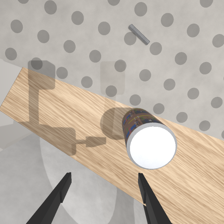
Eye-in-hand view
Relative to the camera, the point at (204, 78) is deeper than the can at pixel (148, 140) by 102 mm.
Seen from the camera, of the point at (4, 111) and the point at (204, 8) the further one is the point at (4, 111).
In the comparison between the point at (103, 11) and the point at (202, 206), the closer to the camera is the point at (103, 11).
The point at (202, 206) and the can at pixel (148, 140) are 307 mm apart.
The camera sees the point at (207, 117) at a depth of 287 mm.
